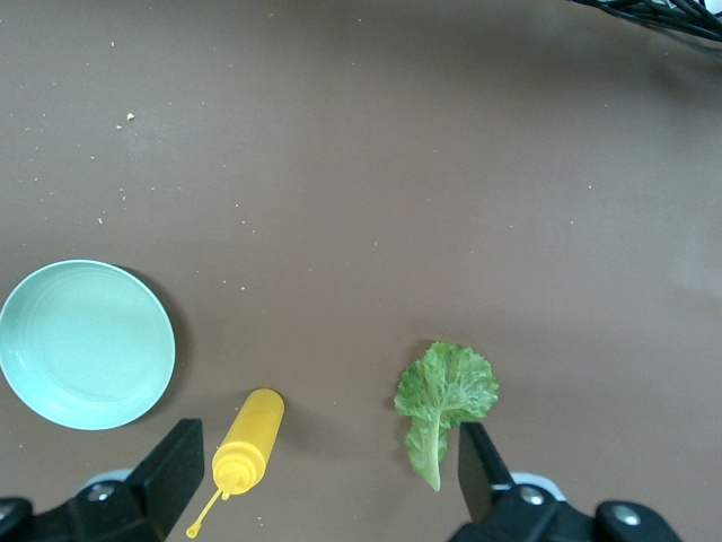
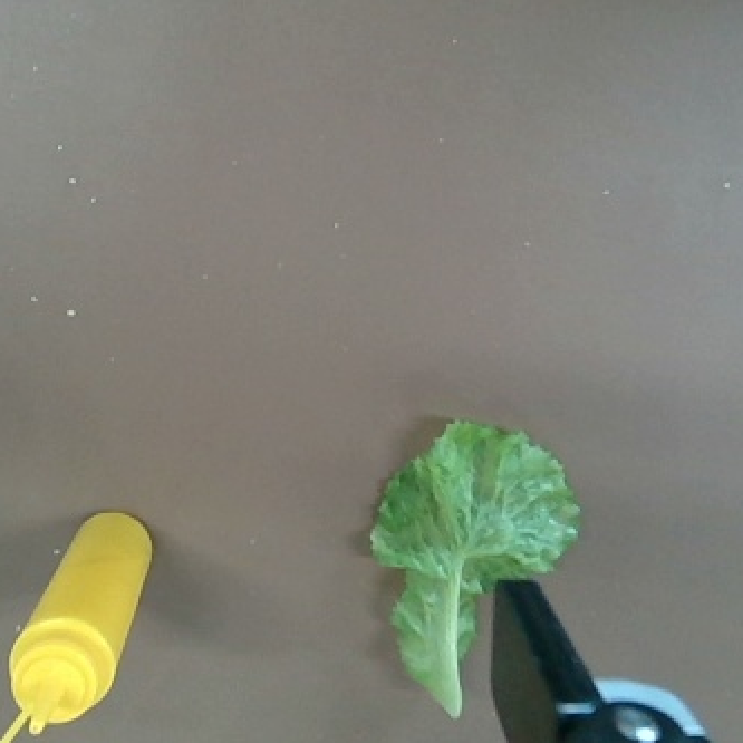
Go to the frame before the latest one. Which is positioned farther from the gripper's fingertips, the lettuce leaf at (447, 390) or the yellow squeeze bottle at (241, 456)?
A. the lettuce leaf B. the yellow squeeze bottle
A
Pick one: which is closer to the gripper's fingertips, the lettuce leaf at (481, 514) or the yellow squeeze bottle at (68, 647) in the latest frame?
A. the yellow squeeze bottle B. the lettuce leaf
A
